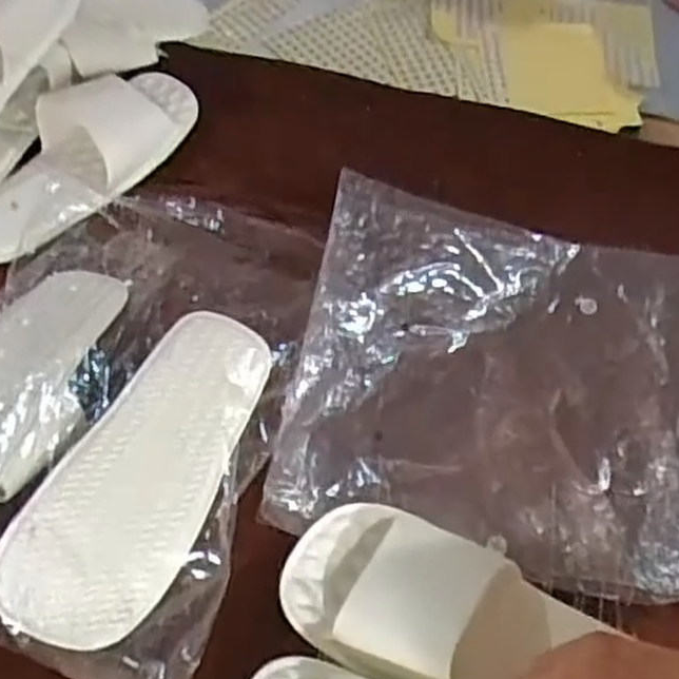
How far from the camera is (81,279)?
670mm

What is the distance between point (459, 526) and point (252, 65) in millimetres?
541

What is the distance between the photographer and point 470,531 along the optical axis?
56.8 centimetres

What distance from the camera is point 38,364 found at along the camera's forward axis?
1.941 feet

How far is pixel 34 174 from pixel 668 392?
594 millimetres

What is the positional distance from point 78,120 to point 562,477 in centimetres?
51.6

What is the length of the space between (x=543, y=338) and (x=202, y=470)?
0.286 metres

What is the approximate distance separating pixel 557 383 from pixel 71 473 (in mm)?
357

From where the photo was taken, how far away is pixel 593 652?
39.9 cm

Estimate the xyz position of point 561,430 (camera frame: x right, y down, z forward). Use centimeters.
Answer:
(16.8, 6.9, 61.0)

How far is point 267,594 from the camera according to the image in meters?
0.535

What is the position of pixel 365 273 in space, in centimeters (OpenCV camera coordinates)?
(2.1, -5.2, 64.0)

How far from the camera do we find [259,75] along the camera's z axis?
85.8 centimetres

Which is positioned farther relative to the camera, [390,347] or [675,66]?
[675,66]

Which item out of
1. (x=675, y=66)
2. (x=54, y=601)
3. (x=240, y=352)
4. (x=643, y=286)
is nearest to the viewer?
(x=54, y=601)

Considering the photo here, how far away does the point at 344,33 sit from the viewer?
105.6cm

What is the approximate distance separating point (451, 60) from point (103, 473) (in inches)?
28.52

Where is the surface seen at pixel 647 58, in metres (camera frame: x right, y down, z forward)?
(0.422, -0.385, 1.077)

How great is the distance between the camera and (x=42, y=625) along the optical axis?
512mm

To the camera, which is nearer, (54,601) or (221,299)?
(54,601)

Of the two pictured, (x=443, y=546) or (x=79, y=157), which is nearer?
(x=443, y=546)

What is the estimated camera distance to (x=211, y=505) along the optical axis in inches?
21.59

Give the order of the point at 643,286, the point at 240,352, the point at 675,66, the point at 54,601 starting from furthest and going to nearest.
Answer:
the point at 675,66
the point at 643,286
the point at 240,352
the point at 54,601
